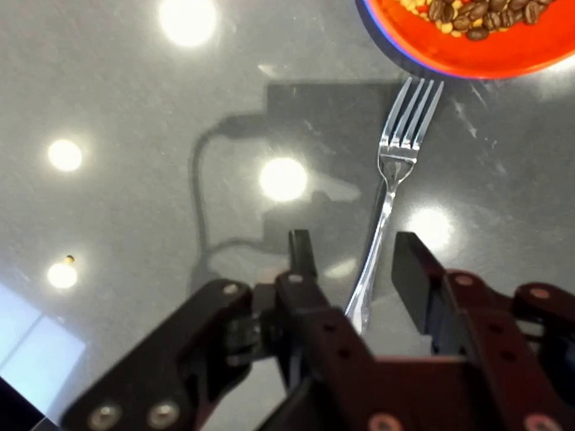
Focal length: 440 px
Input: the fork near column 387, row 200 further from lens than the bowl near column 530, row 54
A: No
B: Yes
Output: B
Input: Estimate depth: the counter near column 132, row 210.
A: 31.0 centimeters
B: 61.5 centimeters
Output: A
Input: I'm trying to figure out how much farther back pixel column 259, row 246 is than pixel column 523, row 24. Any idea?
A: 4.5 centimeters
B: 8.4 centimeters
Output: B
